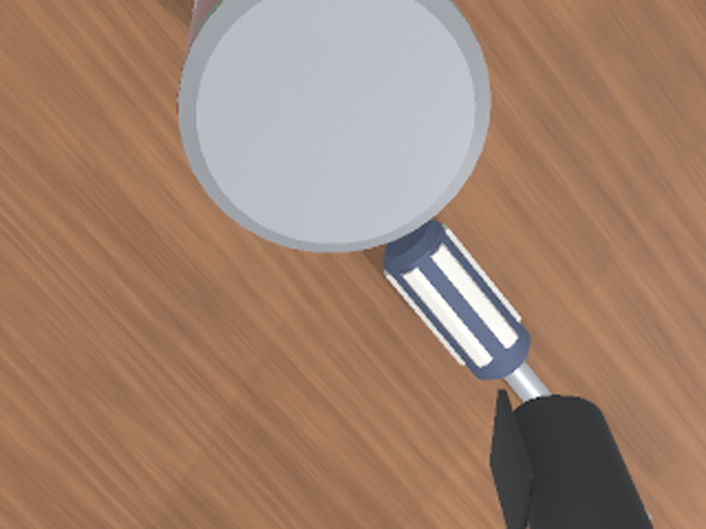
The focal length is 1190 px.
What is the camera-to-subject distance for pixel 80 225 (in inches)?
15.08

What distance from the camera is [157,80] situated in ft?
1.195

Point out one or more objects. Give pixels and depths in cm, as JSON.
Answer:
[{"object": "can", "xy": [327, 73], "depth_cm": 24.2}, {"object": "screwdriver", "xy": [462, 307], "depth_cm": 38.0}]

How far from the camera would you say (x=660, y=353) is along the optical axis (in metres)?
0.421

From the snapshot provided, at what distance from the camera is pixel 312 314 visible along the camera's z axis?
40.4cm

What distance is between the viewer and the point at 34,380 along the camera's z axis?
40.6cm

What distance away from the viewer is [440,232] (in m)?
0.376
